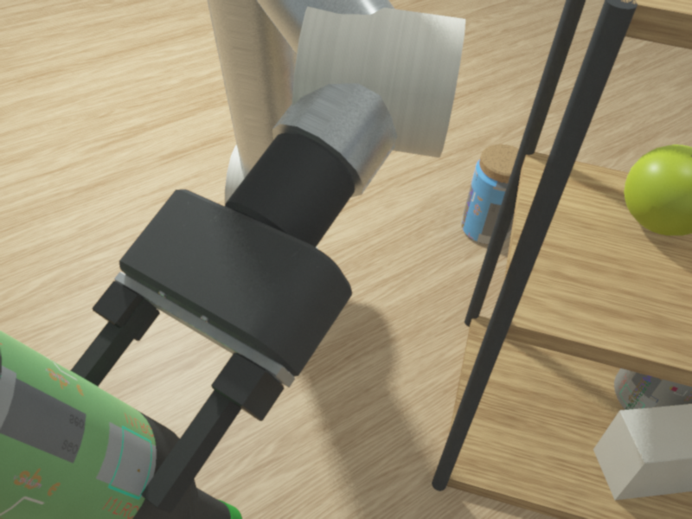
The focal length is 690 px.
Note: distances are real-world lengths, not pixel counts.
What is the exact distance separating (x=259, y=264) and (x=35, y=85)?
3.024 feet

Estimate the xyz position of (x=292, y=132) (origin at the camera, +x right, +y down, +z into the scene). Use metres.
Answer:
(-0.031, -0.073, 0.402)

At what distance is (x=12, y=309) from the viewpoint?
2.638 feet

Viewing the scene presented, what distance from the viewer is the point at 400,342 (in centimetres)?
81.2

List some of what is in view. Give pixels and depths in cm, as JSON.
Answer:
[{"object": "jar", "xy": [488, 192], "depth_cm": 87.0}]

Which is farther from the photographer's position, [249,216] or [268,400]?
[249,216]

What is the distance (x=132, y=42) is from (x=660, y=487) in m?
1.060

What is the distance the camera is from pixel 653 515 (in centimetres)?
67.1

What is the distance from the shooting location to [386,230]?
94.1 centimetres

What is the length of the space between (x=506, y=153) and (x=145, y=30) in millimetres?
733

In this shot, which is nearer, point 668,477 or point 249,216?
point 249,216

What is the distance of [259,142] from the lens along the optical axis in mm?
628

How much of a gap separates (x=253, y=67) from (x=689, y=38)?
1.037 feet

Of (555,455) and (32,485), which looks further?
(555,455)

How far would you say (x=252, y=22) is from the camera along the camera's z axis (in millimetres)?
496

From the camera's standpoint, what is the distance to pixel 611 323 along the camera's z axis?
0.512 metres

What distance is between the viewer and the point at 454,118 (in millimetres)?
1135

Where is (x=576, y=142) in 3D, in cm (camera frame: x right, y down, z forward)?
(12.6, -6.4, 37.9)
